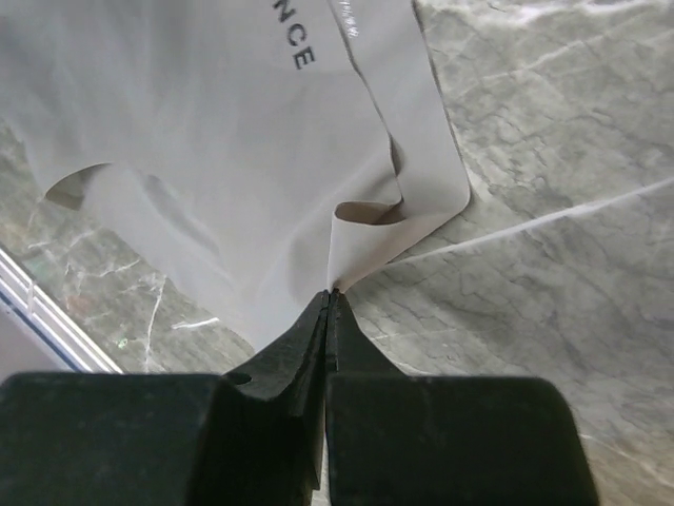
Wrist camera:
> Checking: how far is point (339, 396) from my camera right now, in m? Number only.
0.03
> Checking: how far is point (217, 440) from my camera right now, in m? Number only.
0.03
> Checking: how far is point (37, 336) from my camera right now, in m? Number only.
0.39
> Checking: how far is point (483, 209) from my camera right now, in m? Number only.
0.14
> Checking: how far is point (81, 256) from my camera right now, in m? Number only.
0.29
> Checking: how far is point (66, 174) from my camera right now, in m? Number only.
0.25
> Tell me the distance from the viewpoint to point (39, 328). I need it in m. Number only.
0.38
